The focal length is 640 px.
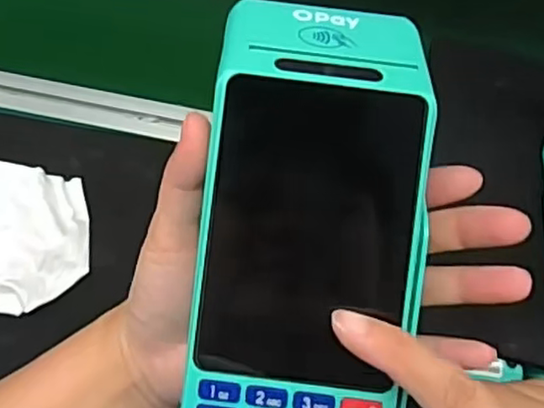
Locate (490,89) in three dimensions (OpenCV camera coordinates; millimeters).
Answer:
(181, -98, 535)

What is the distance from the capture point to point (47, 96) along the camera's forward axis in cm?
65.2

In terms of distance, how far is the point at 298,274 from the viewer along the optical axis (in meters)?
0.450

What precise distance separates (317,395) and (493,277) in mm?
75

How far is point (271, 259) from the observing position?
44.9 cm

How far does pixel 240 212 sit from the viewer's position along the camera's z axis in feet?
1.453

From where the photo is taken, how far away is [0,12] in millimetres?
1120

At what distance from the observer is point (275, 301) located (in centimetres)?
45.0

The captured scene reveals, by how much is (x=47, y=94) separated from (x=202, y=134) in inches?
19.38

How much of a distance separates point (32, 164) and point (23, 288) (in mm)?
121

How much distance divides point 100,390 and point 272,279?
0.193 m

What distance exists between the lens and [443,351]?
0.829 feet

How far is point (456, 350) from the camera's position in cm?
25.1

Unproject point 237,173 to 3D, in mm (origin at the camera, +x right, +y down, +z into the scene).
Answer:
(-24, -23, 438)

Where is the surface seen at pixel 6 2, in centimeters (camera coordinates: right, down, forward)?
(-49.8, -37.6, 112.2)

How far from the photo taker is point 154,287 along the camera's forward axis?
0.252 meters
